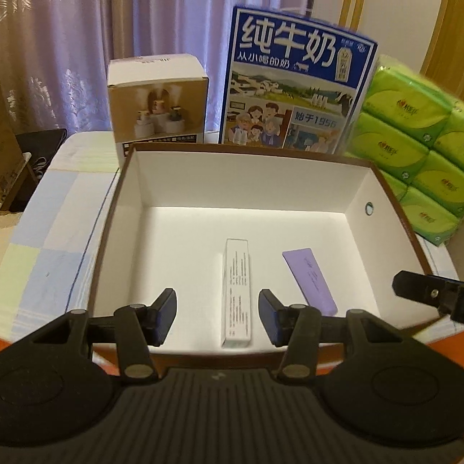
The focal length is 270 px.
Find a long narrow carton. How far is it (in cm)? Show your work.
Location: (237, 288)
Edges: (222, 293), (250, 293)
Size in the image = 250 - 222 = 28 px
Real size ≈ 3.0 cm
Depth = focal length × real size / size in the image = 270 × 3.0 / 28 = 28.9 cm
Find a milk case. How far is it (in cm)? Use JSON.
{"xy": [297, 82], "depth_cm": 36.5}
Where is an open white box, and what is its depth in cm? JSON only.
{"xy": [351, 188], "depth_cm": 38.0}
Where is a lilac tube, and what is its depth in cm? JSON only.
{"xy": [311, 279], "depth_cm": 33.6}
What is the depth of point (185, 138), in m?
0.375
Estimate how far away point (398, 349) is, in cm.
6.0
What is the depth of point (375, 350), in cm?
6.2
